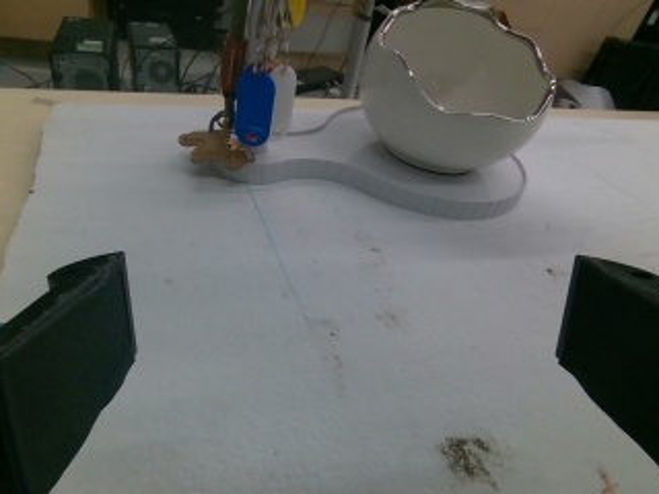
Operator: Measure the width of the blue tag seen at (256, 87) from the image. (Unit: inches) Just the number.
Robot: 0.9
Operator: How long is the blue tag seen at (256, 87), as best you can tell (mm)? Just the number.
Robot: 47
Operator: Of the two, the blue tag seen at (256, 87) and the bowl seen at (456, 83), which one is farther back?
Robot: bowl
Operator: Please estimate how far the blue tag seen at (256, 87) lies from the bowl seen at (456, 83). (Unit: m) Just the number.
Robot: 0.192
